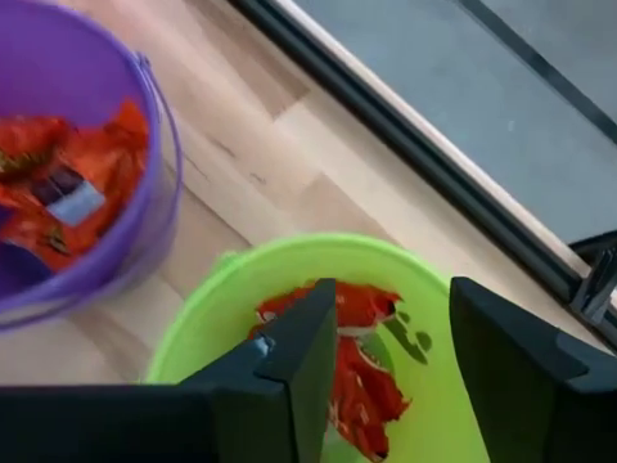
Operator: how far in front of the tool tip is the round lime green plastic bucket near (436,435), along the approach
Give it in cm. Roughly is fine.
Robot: About 7cm.
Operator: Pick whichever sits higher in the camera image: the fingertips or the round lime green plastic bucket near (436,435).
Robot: The fingertips.
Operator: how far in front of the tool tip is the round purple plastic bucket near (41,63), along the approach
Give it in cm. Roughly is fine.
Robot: About 14cm.
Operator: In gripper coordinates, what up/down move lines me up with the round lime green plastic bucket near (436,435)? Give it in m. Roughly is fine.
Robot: Down: 0.12m.
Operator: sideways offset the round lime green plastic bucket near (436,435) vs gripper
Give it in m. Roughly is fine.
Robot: Right: 0.03m.
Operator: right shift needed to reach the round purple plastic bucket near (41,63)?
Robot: No.
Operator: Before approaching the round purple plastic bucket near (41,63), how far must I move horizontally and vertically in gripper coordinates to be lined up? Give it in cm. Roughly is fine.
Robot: Left: 18cm and up: 6cm.
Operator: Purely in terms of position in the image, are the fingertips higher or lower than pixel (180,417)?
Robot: Higher.
